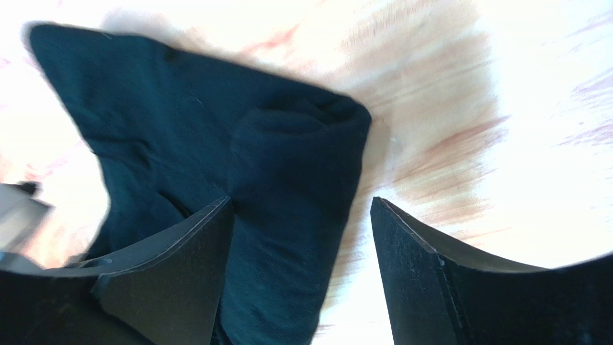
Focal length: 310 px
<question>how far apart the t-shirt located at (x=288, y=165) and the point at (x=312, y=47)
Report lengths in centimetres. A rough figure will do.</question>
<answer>That's roughly 7 centimetres.</answer>
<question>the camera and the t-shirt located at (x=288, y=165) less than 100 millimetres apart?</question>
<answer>No</answer>
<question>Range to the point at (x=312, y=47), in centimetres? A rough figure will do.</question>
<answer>Estimated at 17 centimetres.</answer>
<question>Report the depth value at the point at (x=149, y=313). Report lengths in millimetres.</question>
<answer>Estimated at 70 millimetres.</answer>
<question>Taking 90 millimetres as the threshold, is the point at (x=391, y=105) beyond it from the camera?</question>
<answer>Yes</answer>
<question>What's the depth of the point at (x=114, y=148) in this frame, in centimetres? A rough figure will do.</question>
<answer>Close to 25 centimetres.</answer>
